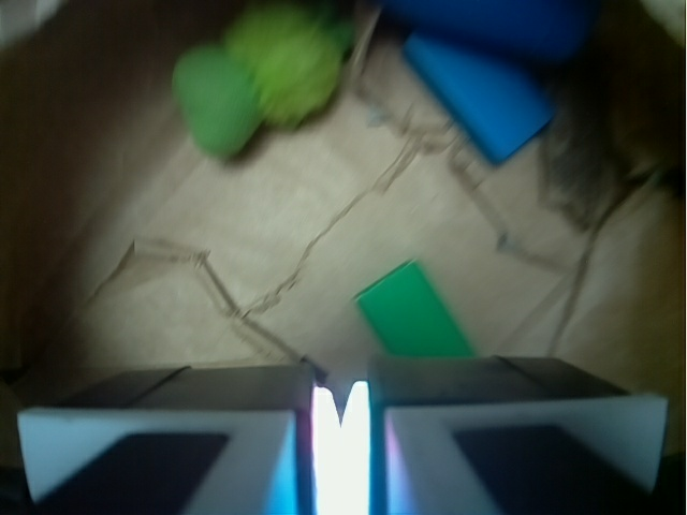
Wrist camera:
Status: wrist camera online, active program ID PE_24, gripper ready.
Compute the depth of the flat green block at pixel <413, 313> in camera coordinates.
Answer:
About 14.6cm
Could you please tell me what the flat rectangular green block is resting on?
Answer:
A creased brown surface
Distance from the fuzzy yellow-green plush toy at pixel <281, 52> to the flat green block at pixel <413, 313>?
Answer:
About 11.3cm
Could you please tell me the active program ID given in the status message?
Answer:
The active program ID is PE_24.
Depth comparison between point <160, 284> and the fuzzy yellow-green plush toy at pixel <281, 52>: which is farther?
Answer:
Point <160, 284>
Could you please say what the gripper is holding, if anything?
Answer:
Nothing that can be seen
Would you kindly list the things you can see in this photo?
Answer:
I can see a flat green block, a blue block, another blue object, a rounded green object, a bumpy yellow-green object, a creased brown surface and the gripper's two jaws.
